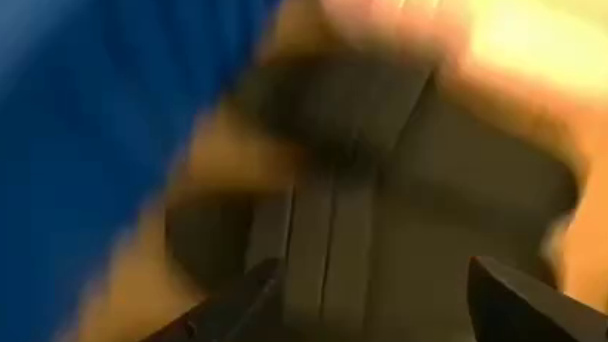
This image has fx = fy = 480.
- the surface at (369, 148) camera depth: 320 millimetres
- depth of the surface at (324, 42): 340 millimetres
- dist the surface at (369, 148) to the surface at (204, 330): 261 millimetres
